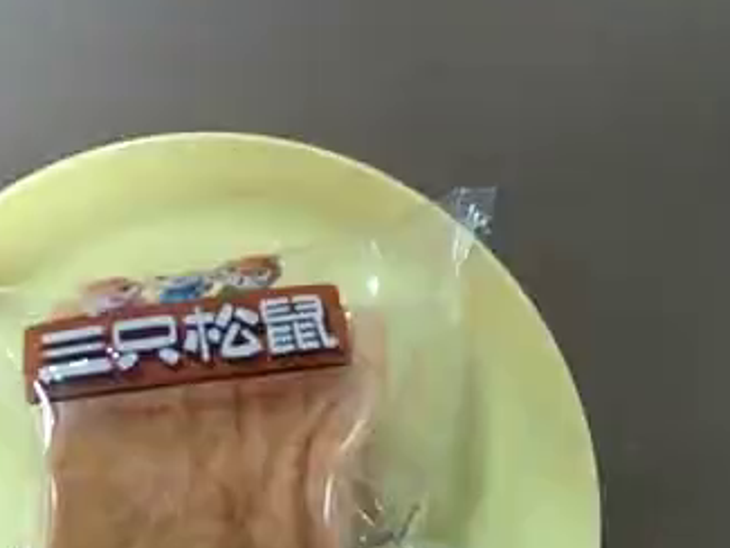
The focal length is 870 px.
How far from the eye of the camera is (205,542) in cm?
16.4

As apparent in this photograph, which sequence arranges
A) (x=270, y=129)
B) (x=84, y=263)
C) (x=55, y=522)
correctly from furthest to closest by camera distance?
(x=270, y=129) → (x=84, y=263) → (x=55, y=522)

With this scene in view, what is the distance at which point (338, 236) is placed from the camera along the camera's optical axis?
226 mm

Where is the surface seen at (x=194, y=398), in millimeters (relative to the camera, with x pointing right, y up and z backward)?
(-34, -25, -169)

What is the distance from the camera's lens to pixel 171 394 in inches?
6.63

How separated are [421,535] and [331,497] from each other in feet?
0.191

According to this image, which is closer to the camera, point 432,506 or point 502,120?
point 432,506

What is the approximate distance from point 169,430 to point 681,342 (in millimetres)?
146

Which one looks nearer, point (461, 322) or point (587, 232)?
point (461, 322)

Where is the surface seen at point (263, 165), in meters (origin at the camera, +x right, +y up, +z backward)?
(-0.025, 0.027, -0.218)

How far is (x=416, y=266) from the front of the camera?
0.225 m

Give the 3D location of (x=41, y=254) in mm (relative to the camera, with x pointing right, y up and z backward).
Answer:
(-82, 5, -213)

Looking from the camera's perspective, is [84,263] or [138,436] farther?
[84,263]

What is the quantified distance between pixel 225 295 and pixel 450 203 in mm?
86

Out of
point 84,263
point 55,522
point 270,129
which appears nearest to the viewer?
point 55,522

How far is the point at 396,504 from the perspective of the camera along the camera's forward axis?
8.66 inches

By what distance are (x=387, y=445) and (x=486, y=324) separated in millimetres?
39

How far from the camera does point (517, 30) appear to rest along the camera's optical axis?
0.835ft

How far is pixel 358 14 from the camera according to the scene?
0.249 metres

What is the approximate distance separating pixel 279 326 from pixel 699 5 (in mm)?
168

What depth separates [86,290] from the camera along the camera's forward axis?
0.208 meters

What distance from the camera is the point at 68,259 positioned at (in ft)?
0.710
